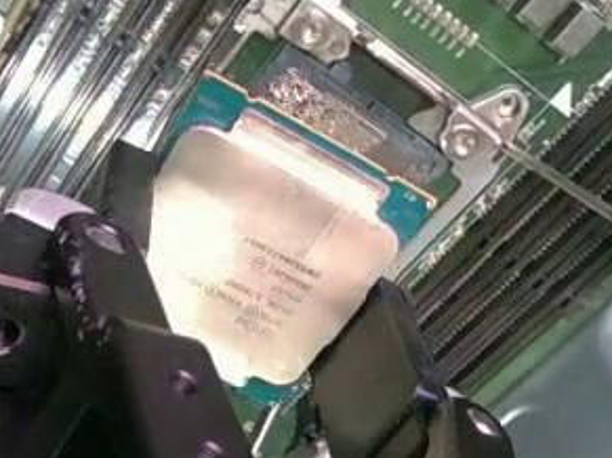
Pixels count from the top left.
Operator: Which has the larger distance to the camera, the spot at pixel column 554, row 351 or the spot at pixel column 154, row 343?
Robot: the spot at pixel column 554, row 351
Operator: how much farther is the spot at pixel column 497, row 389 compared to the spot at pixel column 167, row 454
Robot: ~182mm
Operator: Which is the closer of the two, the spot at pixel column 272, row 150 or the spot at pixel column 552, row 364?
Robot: the spot at pixel column 272, row 150
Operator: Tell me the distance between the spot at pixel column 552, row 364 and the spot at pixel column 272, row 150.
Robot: ~145mm
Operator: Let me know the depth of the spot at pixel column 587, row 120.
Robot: ~218mm
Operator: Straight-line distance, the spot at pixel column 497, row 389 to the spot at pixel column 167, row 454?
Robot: ~197mm
